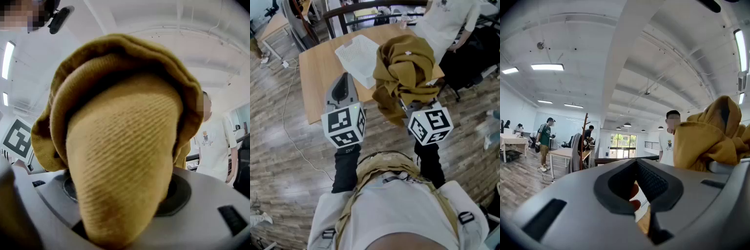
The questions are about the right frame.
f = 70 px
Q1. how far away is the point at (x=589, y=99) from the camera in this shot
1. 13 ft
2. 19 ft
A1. 1

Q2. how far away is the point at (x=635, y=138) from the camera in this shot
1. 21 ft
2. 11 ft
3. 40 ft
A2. 1

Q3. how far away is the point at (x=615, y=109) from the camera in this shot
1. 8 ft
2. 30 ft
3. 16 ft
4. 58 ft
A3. 3

